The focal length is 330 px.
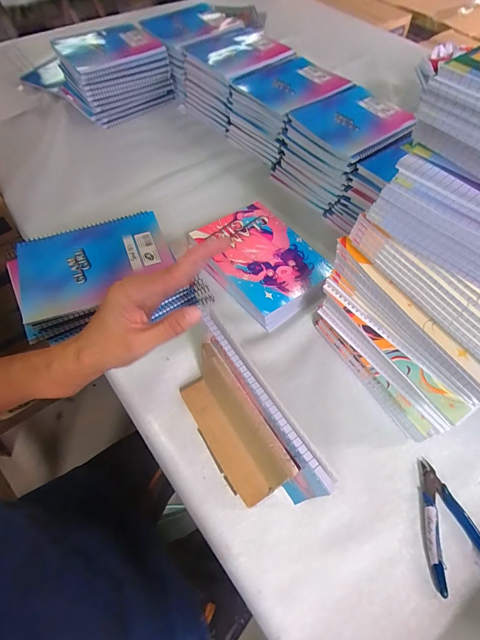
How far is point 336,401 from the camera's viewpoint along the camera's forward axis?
44.2cm

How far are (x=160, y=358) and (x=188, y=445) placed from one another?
0.414 ft

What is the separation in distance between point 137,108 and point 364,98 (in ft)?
1.716

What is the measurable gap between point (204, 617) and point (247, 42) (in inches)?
52.79

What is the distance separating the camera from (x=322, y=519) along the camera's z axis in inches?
14.43

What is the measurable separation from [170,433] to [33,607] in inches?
7.90

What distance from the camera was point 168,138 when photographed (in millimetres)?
762

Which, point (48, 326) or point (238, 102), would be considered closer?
point (48, 326)

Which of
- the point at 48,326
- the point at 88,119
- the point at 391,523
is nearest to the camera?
the point at 391,523

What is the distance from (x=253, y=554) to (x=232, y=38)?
46.54 inches

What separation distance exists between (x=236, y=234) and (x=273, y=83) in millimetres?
367

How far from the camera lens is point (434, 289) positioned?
0.916ft

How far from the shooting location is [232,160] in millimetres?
725

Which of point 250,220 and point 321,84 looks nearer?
point 250,220

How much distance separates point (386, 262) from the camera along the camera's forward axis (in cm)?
30.9

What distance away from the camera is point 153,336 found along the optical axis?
0.260 m

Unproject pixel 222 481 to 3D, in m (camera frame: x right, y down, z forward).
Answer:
(-0.020, 0.187, 0.380)

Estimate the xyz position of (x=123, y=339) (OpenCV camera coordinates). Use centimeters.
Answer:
(-9.0, 1.5, 25.3)

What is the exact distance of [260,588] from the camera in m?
0.335

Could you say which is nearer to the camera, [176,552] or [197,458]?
[197,458]

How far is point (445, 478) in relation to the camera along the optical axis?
0.390 metres

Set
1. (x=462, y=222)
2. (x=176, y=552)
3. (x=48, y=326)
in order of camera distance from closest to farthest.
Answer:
(x=462, y=222) → (x=48, y=326) → (x=176, y=552)

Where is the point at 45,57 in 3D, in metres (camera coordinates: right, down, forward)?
(-0.487, -0.657, 0.817)
